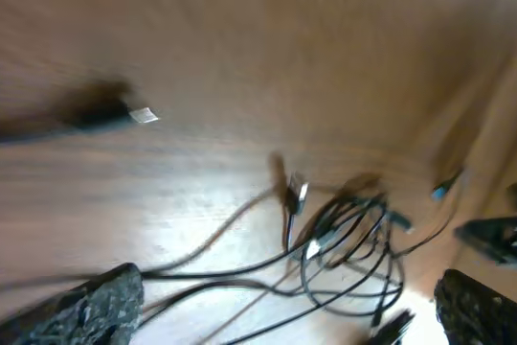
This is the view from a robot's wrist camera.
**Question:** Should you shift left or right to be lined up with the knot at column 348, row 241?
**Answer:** Right.

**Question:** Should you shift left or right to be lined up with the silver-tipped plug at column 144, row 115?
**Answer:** Left.

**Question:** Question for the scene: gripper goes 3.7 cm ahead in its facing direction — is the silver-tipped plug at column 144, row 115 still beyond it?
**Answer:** Yes.

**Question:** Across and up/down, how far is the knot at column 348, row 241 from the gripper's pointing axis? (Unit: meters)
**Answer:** 0.051 m right, 0.121 m down.

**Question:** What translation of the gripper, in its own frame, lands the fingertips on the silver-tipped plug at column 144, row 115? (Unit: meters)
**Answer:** 0.059 m left, 0.039 m up, 0.048 m forward.

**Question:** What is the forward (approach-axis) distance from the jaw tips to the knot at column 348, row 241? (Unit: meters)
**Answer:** 0.174 m.

